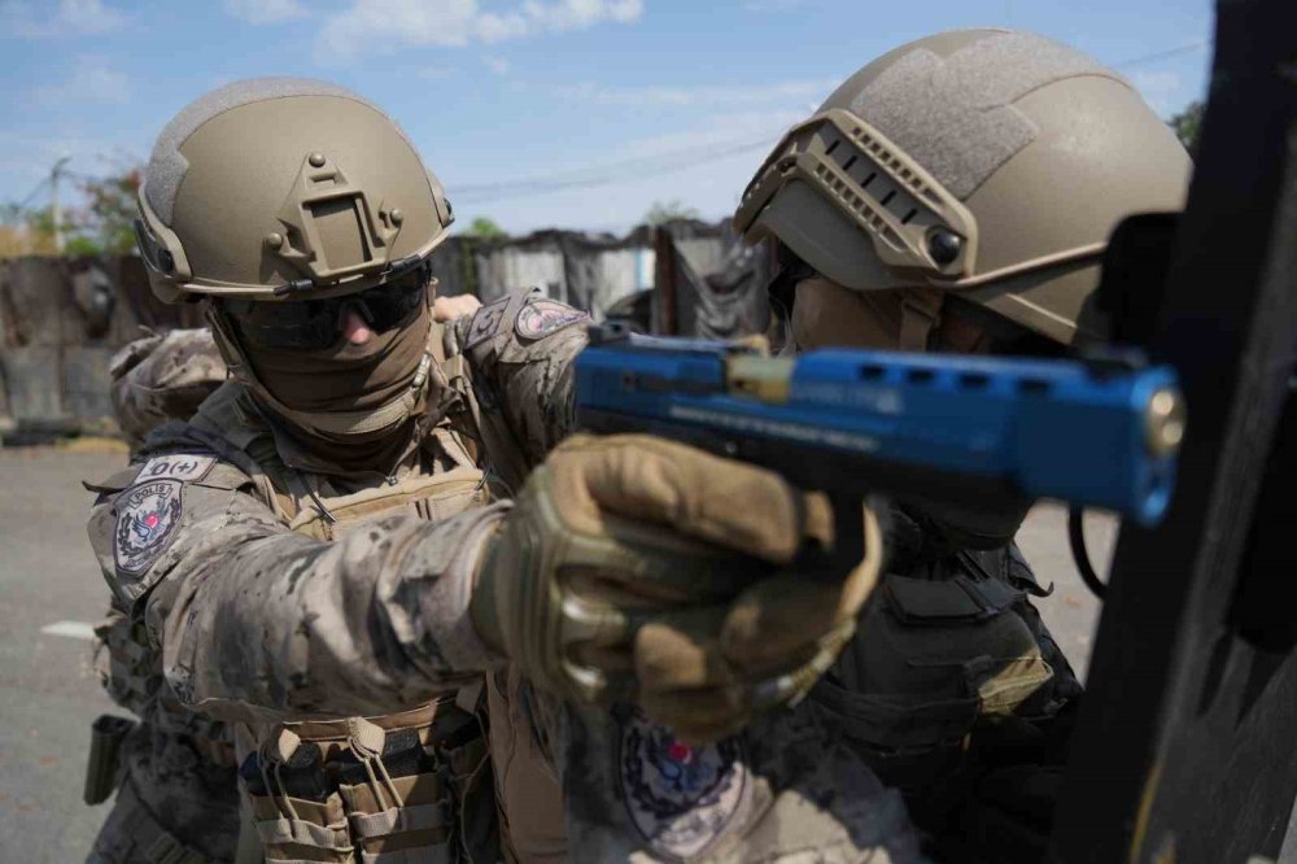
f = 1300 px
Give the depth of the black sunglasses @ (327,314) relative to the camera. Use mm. 883 mm
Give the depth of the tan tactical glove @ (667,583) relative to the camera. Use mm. 513 mm
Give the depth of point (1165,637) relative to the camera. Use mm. 457 mm
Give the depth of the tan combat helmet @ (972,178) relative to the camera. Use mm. 652 mm
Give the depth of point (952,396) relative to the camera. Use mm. 444 mm
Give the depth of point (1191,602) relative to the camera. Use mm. 450 mm
